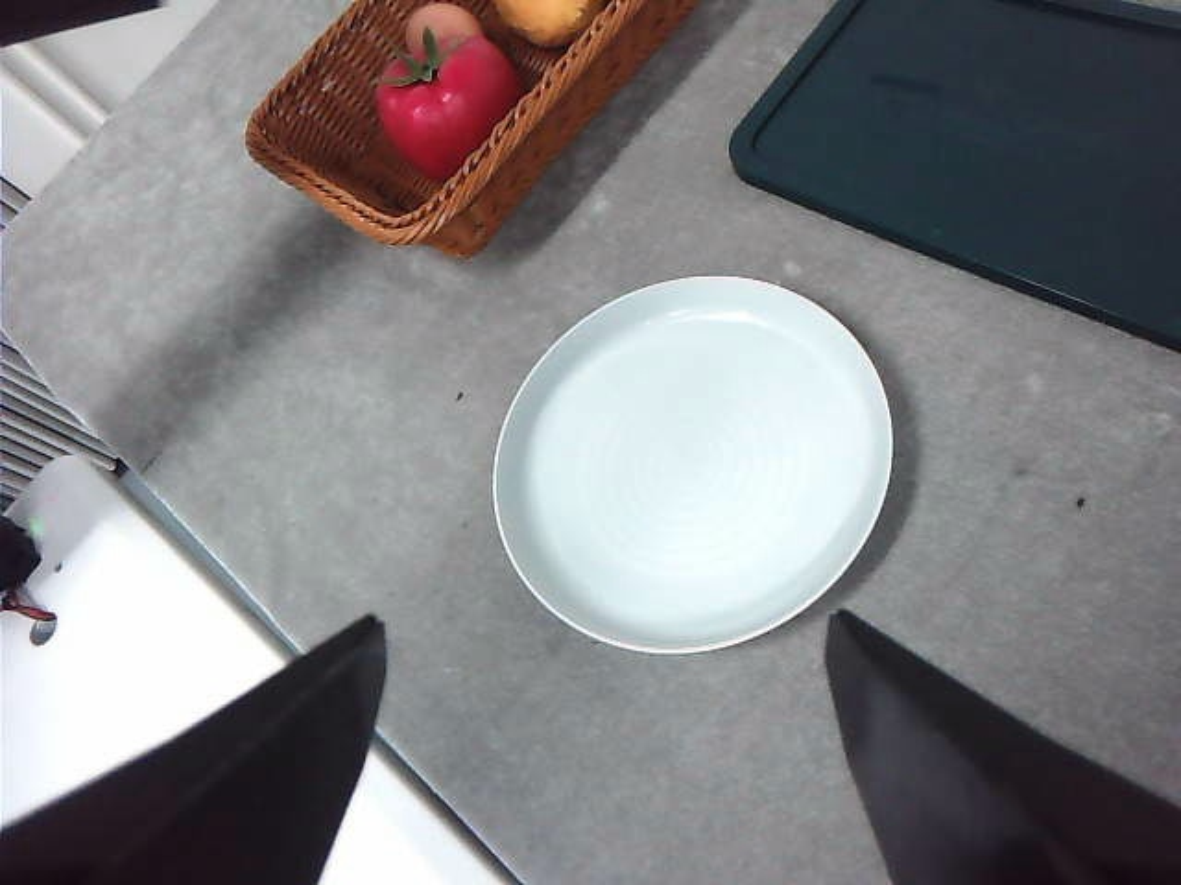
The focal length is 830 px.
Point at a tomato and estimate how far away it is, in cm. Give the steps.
Pixel: (440, 106)
Edges: (396, 148), (490, 41)
Span in the image = √((490 - 396)² + (148 - 41)²) = 142 px
Physical span ≈ 8.2 cm
Depth = focal length · physical span / span in the image = 830 · 8.2 / 142 = 47.9 cm
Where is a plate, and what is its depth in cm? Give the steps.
Pixel: (691, 471)
Edges: (500, 528), (885, 400)
Span in the image = √((885 - 500)² + (528 - 400)²) = 406 px
Physical span ≈ 18.4 cm
Depth = focal length · physical span / span in the image = 830 · 18.4 / 406 = 37.6 cm
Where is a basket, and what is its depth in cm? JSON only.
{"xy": [314, 129], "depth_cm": 54.8}
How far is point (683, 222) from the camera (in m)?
0.46
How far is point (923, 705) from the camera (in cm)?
9.2
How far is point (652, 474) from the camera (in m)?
0.39
